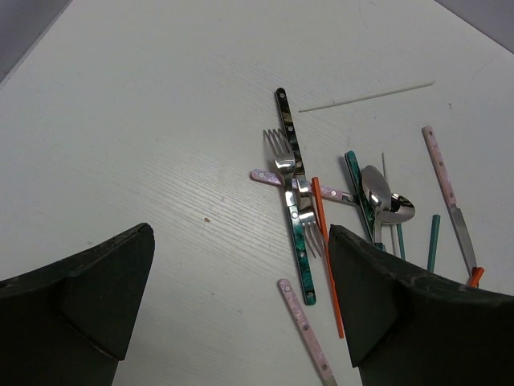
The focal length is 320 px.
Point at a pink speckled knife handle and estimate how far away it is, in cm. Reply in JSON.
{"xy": [429, 136], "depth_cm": 44.3}
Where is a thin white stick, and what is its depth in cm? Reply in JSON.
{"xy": [409, 88], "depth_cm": 45.7}
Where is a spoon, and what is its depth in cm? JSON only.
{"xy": [375, 186], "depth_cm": 38.7}
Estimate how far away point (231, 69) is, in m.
0.389
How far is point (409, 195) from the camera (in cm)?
42.1
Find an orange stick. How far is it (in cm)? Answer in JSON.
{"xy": [322, 221], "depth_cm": 36.9}
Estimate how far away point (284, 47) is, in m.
0.415
